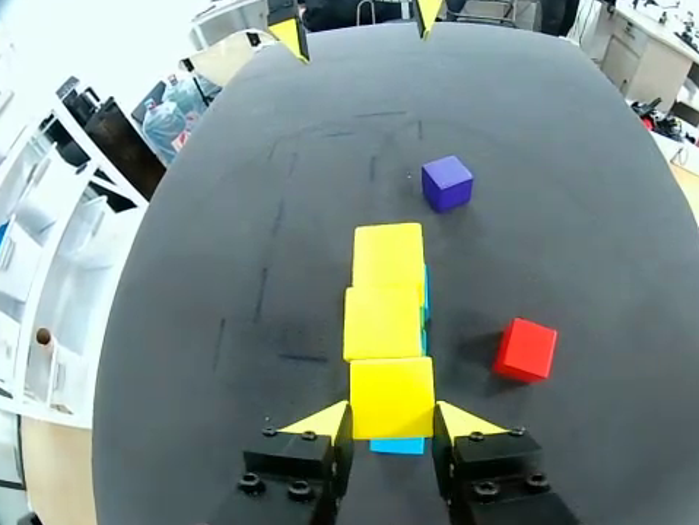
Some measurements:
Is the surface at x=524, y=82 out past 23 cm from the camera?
yes

